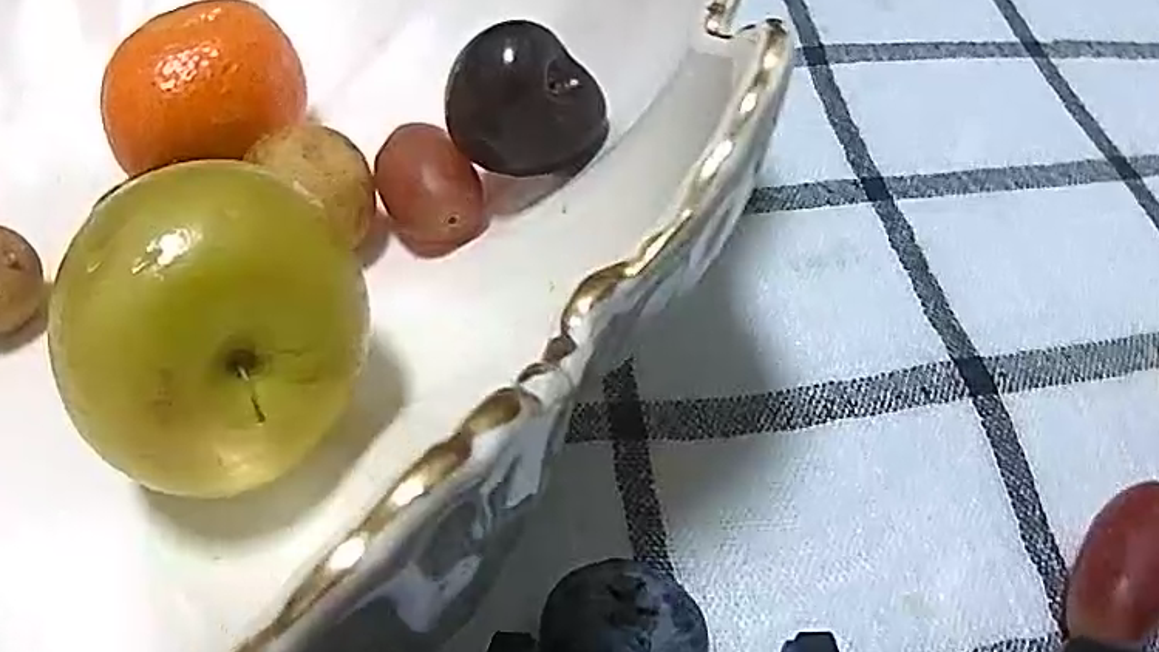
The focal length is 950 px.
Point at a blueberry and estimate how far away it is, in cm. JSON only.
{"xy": [623, 635], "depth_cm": 11.7}
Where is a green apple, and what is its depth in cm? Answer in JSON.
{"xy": [210, 308], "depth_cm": 11.0}
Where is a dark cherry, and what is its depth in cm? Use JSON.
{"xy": [529, 112], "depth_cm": 15.2}
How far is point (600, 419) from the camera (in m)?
0.155
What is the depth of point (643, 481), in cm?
14.7
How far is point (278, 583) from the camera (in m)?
0.125
